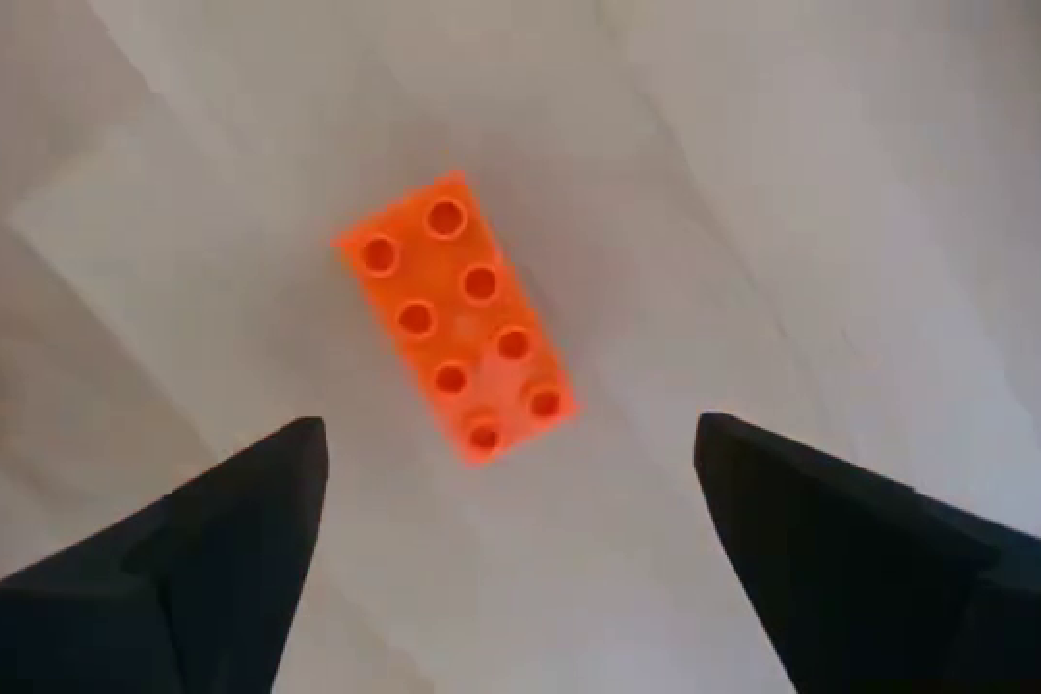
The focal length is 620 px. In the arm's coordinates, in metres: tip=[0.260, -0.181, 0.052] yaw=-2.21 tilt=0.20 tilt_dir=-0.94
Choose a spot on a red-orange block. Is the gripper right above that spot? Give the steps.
Red-orange block: pixel (421, 251)
Spot straight below the gripper: (490, 409)
Error right in the image ≈ -0.014 m
Error up in the image ≈ 0.033 m
Image right, in the arm's axes = (cos(yaw), sin(yaw)) = (cos(-2.21), sin(-2.21)) = (-0.597, -0.803)
Image up, in the arm's axes = (-sin(yaw), cos(yaw)) = (0.803, -0.597)
Move = error right × image right + error up × image up = -0.014 × (-0.597, -0.803) + 0.033 × (0.803, -0.597) = (0.035, -0.008) m
New position = tip + move = (0.260, -0.181) + (0.035, -0.008) = (0.295, -0.189) m
Distance to move = √(0.035² + (-0.008)²) = 0.036 m
Lined up (within 0.02 m)? 0.036 ≥ 0.02, so no
